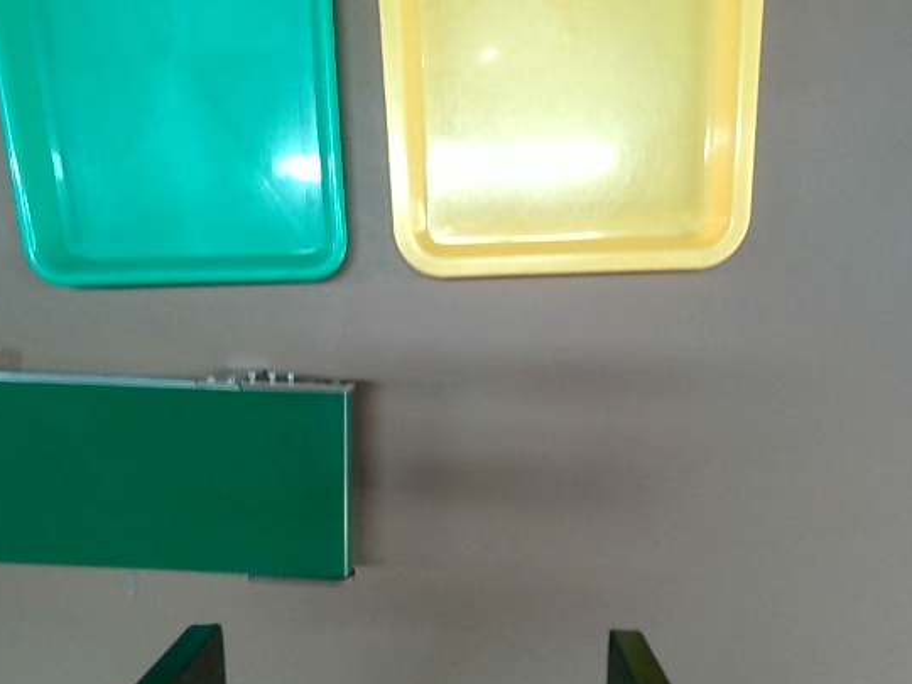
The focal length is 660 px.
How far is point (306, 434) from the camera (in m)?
0.486
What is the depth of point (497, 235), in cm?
51.5
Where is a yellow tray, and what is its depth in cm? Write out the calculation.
Pixel: (571, 135)
Endpoints: (390, 138), (754, 138)
Span in the image = 754 − 390 = 364 px
Actual span ≈ 26.6 cm
Distance from the camera = focal length × actual span ÷ span in the image = 660 × 26.6 ÷ 364 = 48.2 cm
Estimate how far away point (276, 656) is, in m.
0.606
